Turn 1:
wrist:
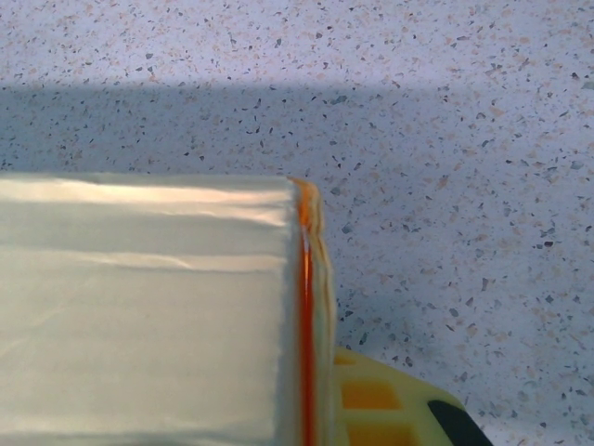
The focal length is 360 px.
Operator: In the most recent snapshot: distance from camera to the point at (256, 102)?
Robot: ~174 millimeters
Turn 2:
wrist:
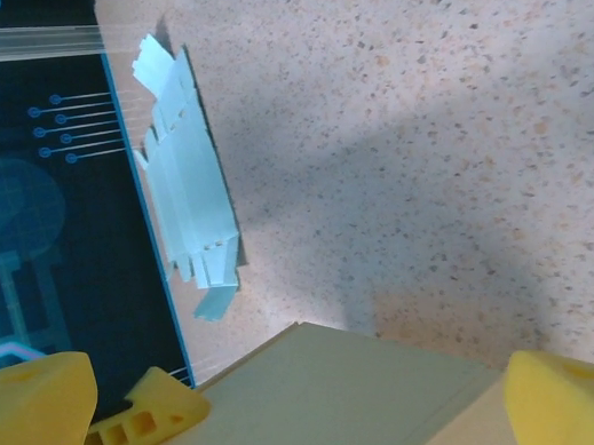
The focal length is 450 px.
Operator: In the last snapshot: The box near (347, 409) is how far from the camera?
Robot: ~170 millimeters
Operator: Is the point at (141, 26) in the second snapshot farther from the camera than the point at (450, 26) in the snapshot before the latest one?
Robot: Yes
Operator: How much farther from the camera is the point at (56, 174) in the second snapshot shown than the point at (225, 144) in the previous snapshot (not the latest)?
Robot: 611 millimeters
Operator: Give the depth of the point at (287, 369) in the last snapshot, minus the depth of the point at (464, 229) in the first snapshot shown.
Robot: 89 millimeters
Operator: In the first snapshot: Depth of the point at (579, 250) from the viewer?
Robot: ~131 millimeters
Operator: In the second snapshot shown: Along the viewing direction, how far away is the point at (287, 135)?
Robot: ~300 millimeters
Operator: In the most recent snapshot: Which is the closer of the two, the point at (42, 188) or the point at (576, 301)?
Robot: The point at (576, 301)
